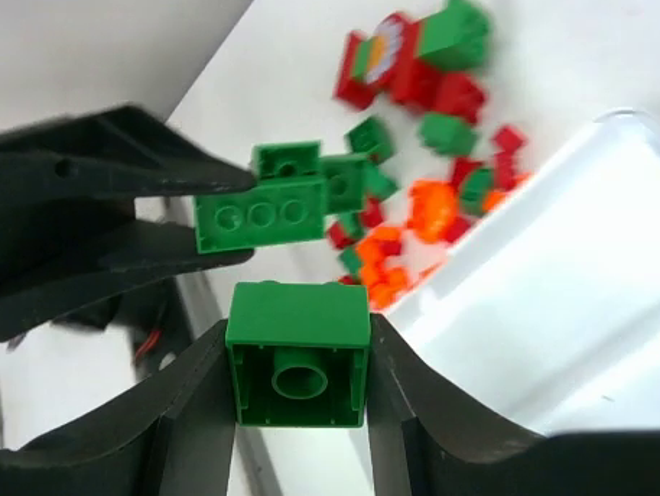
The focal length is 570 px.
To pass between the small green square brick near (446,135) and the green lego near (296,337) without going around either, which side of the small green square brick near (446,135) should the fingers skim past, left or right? Left
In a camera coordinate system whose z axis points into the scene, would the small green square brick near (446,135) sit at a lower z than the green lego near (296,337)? No
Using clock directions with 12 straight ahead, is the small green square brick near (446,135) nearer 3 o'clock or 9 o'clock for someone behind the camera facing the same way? 3 o'clock
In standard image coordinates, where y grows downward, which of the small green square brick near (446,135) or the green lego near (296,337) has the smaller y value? The small green square brick
